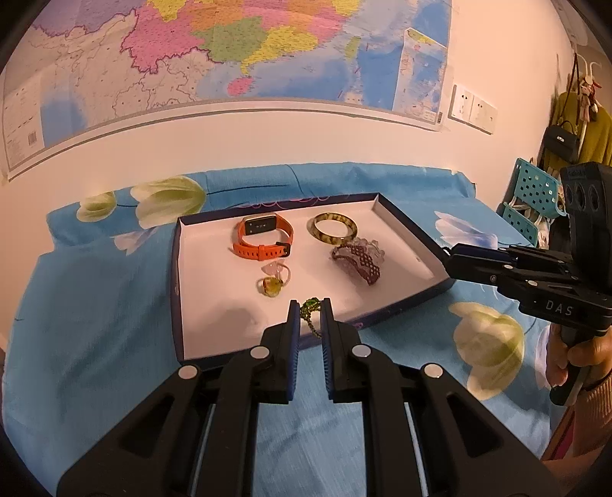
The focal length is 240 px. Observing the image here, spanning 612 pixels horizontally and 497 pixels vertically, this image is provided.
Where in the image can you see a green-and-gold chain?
(308, 309)

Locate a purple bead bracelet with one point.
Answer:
(360, 260)

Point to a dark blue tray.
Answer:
[177, 275]

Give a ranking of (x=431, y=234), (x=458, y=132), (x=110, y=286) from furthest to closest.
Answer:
(x=458, y=132) → (x=431, y=234) → (x=110, y=286)

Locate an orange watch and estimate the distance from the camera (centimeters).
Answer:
(264,237), 28.6 centimeters

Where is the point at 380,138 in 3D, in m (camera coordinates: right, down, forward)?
(0.139, -0.207, 0.405)

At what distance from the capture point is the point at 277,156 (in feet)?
1.186

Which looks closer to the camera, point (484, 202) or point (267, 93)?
point (267, 93)

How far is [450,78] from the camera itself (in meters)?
0.349

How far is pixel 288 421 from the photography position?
134 mm

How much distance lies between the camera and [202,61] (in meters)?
0.222

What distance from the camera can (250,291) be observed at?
0.222 m

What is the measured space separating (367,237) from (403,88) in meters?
0.308

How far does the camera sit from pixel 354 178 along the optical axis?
0.413 meters

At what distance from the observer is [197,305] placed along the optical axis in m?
0.199

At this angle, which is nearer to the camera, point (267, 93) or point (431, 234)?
point (267, 93)

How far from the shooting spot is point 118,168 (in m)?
0.263

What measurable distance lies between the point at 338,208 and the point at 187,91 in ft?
0.932

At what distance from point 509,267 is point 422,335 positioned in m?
0.113

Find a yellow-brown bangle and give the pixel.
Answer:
(332, 228)

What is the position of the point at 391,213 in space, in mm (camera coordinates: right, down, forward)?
(126, -50, 338)

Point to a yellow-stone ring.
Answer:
[271,285]

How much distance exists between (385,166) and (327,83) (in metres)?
0.205
